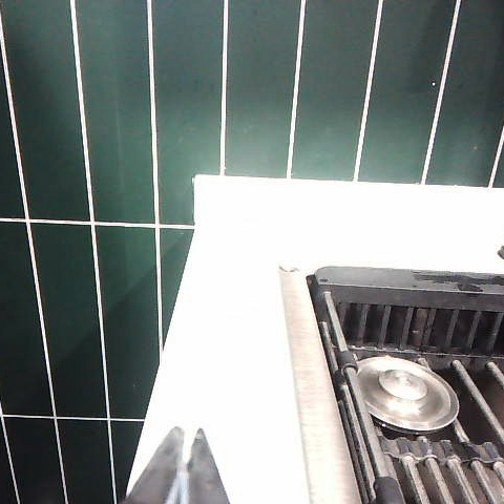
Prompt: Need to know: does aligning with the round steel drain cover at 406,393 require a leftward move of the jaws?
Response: no

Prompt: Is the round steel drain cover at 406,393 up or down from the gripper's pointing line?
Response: down

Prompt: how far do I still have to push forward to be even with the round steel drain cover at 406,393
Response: 21.2 cm

